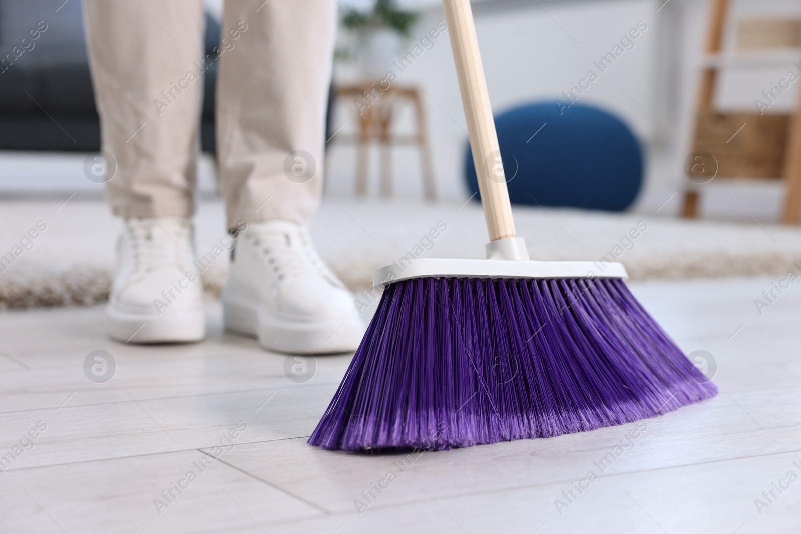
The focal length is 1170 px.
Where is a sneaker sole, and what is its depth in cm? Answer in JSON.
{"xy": [290, 328], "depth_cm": 147.2}
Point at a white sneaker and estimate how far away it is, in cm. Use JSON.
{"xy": [288, 294], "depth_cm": 149.0}
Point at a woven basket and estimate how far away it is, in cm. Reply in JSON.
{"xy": [745, 144], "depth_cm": 354.1}
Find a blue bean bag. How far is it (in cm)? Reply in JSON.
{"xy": [565, 157], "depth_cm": 361.2}
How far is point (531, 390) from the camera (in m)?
1.168
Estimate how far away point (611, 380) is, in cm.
120.2
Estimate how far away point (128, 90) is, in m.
1.556
